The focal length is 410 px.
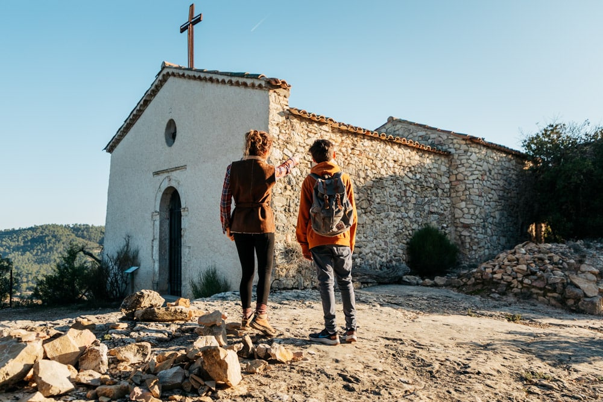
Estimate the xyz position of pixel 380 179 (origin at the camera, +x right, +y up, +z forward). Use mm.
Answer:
(1769, 475, 9266)

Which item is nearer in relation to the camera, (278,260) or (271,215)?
(271,215)

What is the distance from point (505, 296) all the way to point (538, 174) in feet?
20.0

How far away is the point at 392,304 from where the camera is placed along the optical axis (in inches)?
256

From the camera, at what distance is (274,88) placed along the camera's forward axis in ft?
24.5

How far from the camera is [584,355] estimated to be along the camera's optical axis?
3885mm

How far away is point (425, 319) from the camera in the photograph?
17.5ft

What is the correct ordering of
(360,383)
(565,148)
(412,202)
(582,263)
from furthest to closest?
1. (565,148)
2. (412,202)
3. (582,263)
4. (360,383)

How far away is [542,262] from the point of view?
815 centimetres

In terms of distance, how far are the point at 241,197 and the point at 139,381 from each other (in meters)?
1.68

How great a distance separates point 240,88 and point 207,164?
65.4 inches

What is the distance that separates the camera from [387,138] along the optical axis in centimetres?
946

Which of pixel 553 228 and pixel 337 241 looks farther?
pixel 553 228

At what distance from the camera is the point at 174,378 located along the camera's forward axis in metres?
2.62

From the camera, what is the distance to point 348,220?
3494mm

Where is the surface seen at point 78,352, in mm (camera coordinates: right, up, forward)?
(-1586, -1079, 2926)

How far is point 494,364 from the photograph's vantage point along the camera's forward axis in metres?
3.32

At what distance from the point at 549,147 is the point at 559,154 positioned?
361mm

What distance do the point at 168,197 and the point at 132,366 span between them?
7.00 meters

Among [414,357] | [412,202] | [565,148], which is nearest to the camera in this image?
[414,357]

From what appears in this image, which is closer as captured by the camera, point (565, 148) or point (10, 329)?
point (10, 329)

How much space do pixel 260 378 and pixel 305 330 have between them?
1309mm

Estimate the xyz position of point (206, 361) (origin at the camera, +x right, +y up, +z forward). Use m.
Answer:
(-0.61, -1.04, 2.65)
